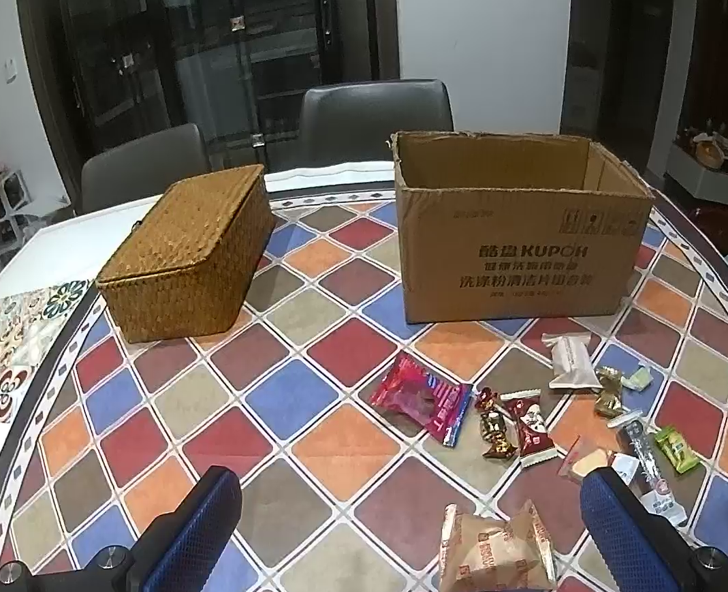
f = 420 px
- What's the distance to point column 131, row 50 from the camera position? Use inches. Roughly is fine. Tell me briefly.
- Roughly 54 inches.
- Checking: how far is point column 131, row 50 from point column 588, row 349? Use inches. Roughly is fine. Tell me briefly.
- Approximately 76 inches.
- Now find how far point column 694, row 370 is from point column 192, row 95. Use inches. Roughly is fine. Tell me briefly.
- 72 inches
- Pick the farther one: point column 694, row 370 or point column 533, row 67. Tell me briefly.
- Point column 533, row 67 is the farther one.
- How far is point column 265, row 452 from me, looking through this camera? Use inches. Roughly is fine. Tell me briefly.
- Looks like 13 inches.
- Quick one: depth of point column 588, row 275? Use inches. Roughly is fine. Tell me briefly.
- Approximately 14 inches.
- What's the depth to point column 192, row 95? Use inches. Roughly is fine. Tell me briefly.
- Close to 59 inches.
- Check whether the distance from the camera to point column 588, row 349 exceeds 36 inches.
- No
